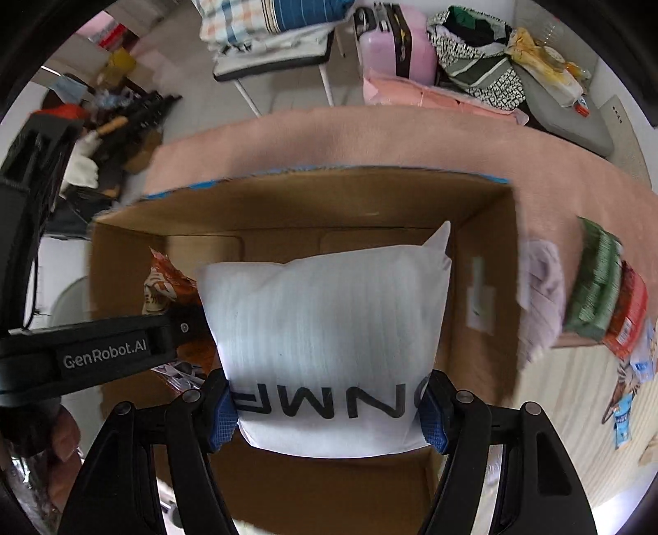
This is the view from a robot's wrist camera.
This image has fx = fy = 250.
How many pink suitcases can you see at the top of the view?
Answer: Just one
what is distance between the pale purple cloth at (543, 296) and point (293, 414)
Tell me briefly.
Answer: My estimate is 213 millimeters.
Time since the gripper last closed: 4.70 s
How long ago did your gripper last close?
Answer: My gripper last closed 4.70 s ago.
Is the pale purple cloth at (543, 296) more than 300 millimeters from where the picture was taken? Return a boolean.
Answer: False
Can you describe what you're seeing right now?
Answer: My gripper is holding a white padded pouch over an open cardboard box, with packets and a cloth on the table to the right and a cluttered room behind.
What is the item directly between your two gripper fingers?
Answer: It's a white padded pouch with dark lettering on it.
